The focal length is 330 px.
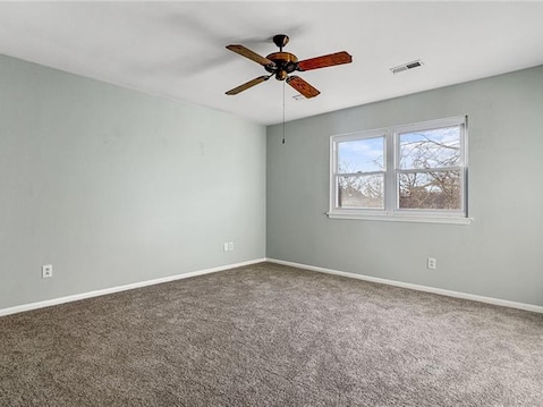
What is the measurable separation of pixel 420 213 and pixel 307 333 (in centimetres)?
227

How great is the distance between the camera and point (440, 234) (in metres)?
3.84

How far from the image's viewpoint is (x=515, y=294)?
3353 mm

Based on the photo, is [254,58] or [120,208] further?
[120,208]

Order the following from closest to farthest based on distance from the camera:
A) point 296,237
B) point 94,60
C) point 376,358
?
point 376,358, point 94,60, point 296,237

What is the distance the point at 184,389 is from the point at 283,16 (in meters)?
2.53

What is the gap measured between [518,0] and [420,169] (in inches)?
82.6

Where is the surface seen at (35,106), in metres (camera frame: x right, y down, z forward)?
(-2.32, -0.96, 3.17)

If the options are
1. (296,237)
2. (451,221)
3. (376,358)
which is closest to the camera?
(376,358)

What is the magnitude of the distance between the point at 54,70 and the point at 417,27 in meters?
3.43

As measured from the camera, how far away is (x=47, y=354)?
224cm

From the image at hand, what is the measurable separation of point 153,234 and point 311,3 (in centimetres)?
316

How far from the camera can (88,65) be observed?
127 inches

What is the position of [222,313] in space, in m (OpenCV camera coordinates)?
(-0.47, 1.05, 3.11)

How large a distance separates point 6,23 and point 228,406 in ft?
10.3

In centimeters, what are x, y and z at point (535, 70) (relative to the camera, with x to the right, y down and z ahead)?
(258, -130, 322)

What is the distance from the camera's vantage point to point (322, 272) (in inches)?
193

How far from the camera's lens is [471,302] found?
3.52 meters

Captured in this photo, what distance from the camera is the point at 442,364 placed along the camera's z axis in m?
2.17

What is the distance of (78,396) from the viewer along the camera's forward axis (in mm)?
1767

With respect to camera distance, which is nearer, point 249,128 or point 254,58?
point 254,58

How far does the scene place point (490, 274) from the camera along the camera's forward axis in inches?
138

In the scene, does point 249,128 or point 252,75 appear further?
point 249,128
